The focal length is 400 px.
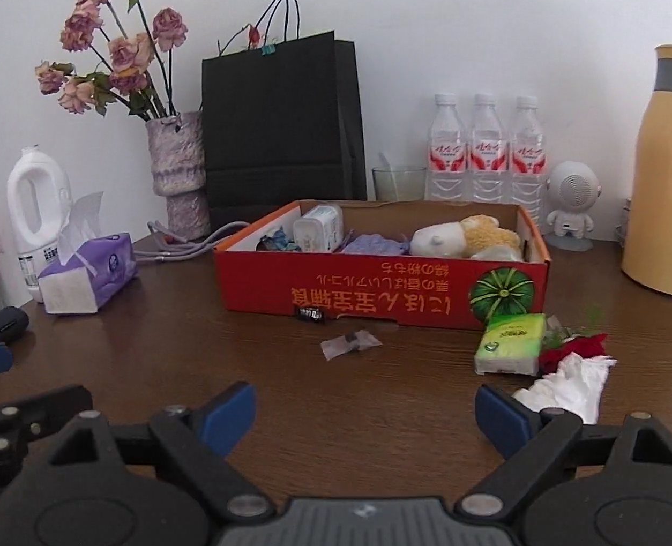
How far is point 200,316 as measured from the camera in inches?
16.91

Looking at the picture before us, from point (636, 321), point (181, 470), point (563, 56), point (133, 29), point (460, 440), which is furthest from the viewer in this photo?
point (133, 29)

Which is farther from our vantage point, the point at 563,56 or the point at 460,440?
the point at 563,56

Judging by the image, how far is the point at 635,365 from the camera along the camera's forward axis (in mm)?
264

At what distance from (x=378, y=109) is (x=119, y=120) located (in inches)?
23.95

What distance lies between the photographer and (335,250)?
0.576 m

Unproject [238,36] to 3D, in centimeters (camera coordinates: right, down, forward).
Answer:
(-18.1, -42.4, 61.2)

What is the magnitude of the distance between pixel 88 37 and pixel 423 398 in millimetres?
820

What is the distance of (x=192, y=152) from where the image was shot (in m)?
0.666

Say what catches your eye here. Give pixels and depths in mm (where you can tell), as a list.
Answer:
- clear little plastic packet (349, 345)
- crumpled white tissue (571, 381): 220 mm
- lilac cloth pouch (374, 246)
- small white plastic bottle (319, 227): 519 mm
- small black wrapped sweet (310, 314): 390 mm
- red artificial rose (574, 349): 241 mm

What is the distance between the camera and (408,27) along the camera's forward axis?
553 mm

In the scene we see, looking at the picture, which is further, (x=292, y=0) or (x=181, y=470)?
(x=292, y=0)

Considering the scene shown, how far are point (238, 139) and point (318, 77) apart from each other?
0.553ft

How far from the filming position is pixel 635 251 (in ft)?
1.324

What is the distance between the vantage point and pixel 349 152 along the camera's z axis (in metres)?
0.601

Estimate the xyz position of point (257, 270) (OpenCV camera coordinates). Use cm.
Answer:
(-7.9, -0.3, 39.7)

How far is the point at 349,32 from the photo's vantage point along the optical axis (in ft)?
1.921

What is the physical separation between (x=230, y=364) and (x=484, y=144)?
0.460 meters
